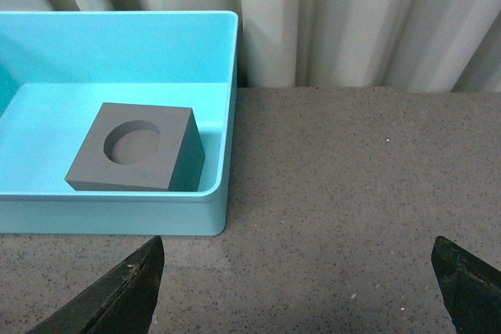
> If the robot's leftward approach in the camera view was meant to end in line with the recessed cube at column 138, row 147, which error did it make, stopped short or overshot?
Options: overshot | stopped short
stopped short
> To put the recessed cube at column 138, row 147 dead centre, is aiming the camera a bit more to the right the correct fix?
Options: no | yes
no
